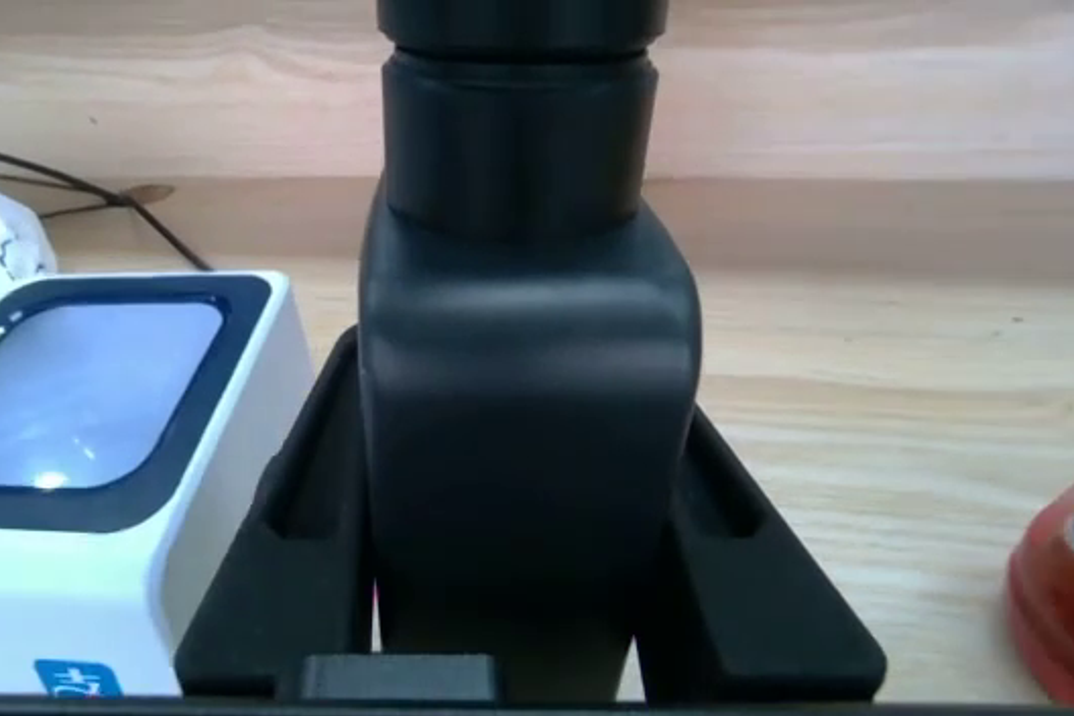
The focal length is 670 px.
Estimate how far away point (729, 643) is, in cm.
6.7
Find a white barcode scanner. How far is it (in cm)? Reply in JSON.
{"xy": [19, 521], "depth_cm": 13.3}
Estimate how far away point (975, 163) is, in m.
0.376
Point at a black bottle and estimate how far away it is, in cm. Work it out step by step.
Position in the image: (533, 344)
Endpoints: (359, 350), (700, 350)
Apparent span = 700 - 359 = 341 px
Actual span ≈ 3.5 cm
Distance from the camera = focal length * actual span / apparent span = 670 * 3.5 / 341 = 6.9 cm
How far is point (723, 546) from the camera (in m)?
0.080
